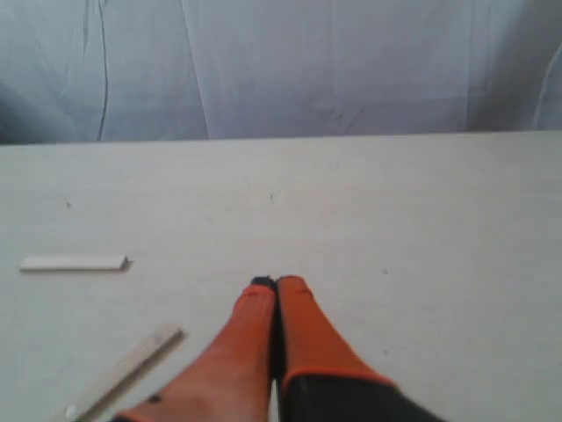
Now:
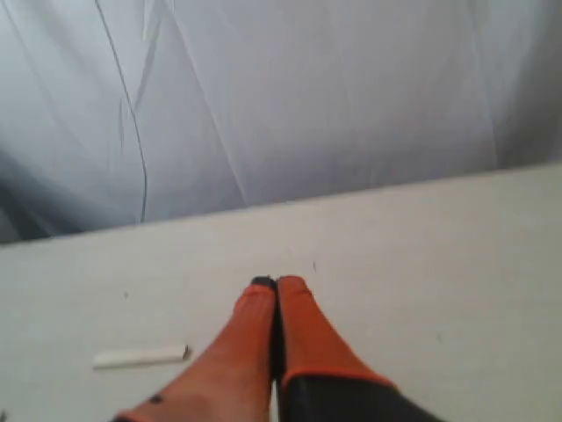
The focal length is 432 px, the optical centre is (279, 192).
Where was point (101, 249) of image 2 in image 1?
[48, 157]
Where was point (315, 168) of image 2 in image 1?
[289, 106]
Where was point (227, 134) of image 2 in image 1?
[200, 55]
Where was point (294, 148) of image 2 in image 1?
[270, 81]
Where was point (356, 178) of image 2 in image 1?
[329, 123]
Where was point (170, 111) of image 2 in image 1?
[141, 19]
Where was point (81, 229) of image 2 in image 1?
[30, 139]
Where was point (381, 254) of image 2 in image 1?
[343, 193]
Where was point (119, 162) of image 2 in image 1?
[79, 69]
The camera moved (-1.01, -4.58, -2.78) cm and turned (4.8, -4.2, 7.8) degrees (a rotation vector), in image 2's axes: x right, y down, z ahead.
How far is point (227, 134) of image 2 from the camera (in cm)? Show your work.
Match in image 1: (200, 55)
Lens distortion: small
Corrected for the turn = (200, 55) rotated by (-4.8, 4.2, -7.8) degrees = (219, 105)
Disparity in y = 105 - 134 = -29 px
Pixels from centre = 105 - 192 = -87 px
Depth = (focal length · move down - pixels from centre · move ahead) / disparity = (432 · (-4.58) - (-87) · (-2.78)) / (-29) = (-1978.56 - 241.86) / (-29) = -2220.42 / (-29) = 76.6 cm
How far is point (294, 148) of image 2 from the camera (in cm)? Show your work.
Match in image 1: (270, 81)
Lens distortion: small
Corrected for the turn = (270, 81) rotated by (-4.8, 4.2, -7.8) degrees = (289, 119)
Disparity in y = 119 - 148 = -29 px
Pixels from centre = 119 - 192 = -73 px
Depth = (focal length · move down - pixels from centre · move ahead) / disparity = (432 · (-4.58) - (-73) · (-2.78)) / (-29) = (-1978.56 - 202.94) / (-29) = -2181.5 / (-29) = 75.2 cm
